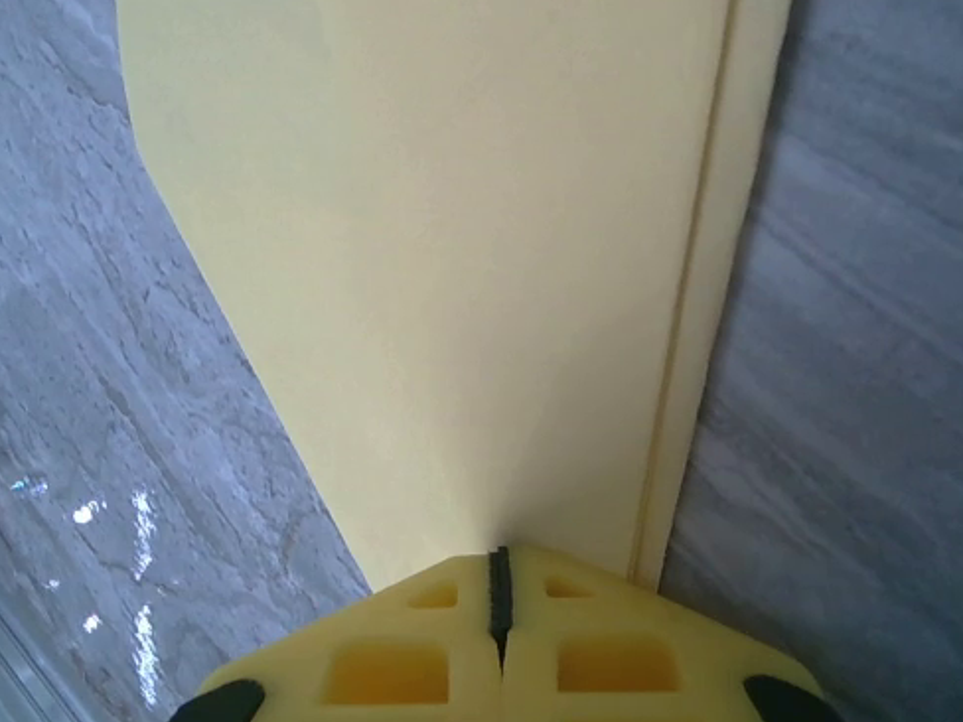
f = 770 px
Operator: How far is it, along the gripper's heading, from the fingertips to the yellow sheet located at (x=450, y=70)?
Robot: 8mm
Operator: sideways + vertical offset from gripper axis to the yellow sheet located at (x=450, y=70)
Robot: 5mm left, 60mm up
